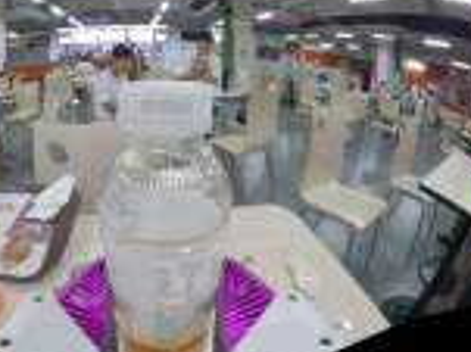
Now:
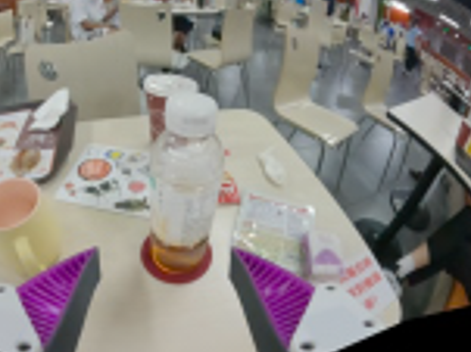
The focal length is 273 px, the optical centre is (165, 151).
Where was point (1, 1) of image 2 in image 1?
[29, 71]
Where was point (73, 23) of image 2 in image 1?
[96, 103]
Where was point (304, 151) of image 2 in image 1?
[329, 236]
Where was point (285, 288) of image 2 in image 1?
on the gripper
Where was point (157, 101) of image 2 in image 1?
hidden
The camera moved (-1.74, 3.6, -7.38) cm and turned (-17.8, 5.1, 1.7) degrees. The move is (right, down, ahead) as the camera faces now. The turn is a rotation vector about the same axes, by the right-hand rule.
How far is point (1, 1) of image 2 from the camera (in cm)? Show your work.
In image 1: (29, 71)
Lens distortion: too large to triangulate
Estimated depth ≈ 494.2 cm
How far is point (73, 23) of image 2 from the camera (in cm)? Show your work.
In image 1: (96, 103)
Lens distortion: too large to triangulate
Estimated depth ≈ 218.1 cm
